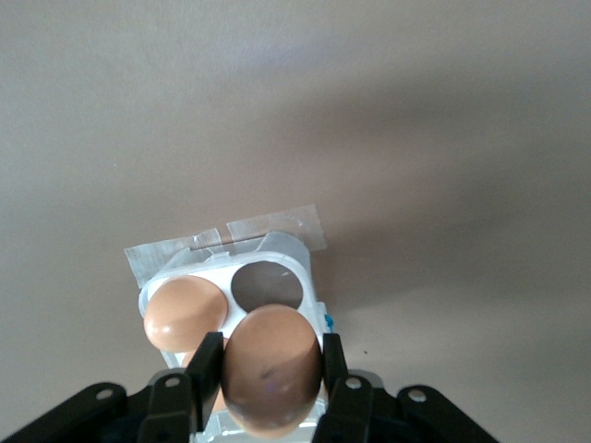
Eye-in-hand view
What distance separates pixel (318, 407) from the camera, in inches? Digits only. 7.5
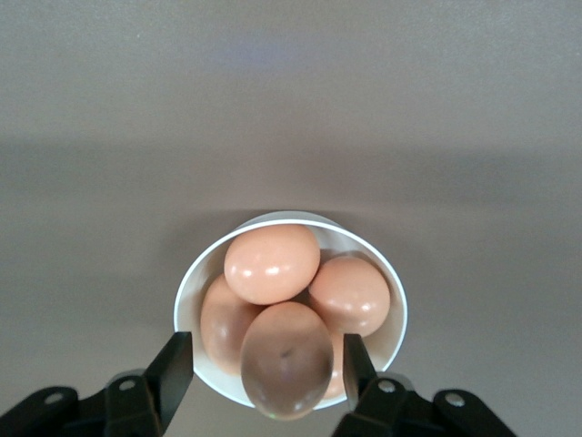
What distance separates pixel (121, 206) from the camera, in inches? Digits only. 8.0
